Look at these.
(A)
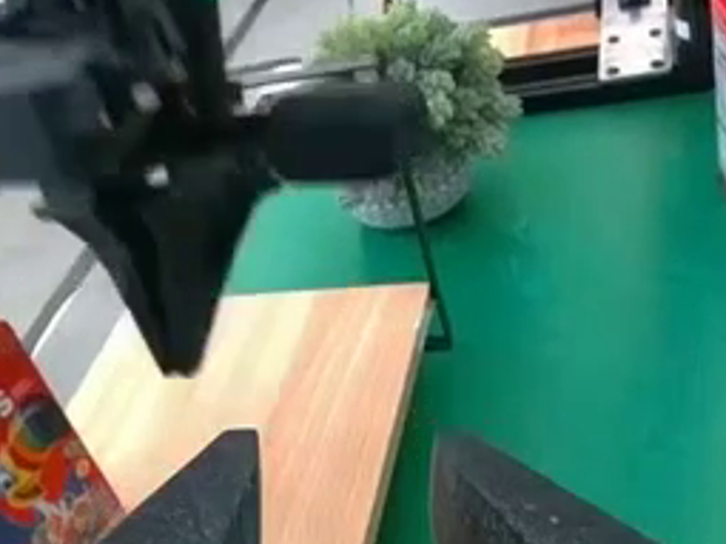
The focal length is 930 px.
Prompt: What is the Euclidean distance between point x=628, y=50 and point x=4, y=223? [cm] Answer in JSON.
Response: {"result_cm": 242.4}

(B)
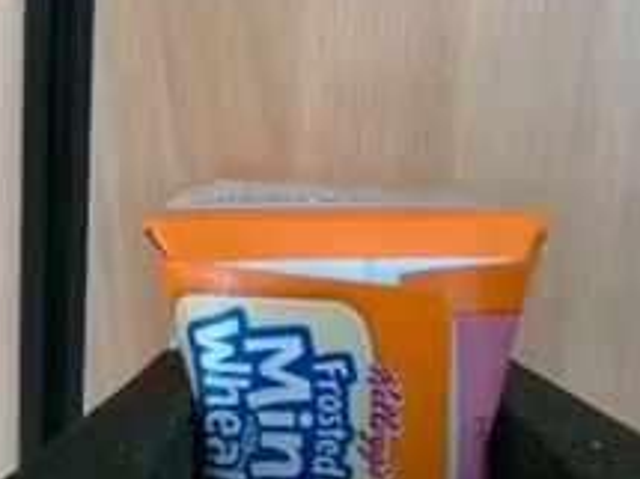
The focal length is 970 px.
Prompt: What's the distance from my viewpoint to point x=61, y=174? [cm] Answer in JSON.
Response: {"result_cm": 23.5}

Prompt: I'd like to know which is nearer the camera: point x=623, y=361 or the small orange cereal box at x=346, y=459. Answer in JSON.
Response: {"result": "small orange cereal box at x=346, y=459"}

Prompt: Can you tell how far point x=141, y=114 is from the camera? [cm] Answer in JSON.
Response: {"result_cm": 20.8}

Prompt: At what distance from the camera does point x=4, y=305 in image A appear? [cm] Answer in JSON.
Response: {"result_cm": 237.6}

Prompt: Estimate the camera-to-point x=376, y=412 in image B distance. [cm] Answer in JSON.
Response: {"result_cm": 9.1}

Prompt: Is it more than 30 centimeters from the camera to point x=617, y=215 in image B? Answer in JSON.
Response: {"result": false}

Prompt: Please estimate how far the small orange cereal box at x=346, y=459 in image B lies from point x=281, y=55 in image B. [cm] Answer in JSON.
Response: {"result_cm": 13.2}

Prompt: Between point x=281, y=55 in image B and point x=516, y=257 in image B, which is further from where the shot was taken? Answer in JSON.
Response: {"result": "point x=281, y=55 in image B"}

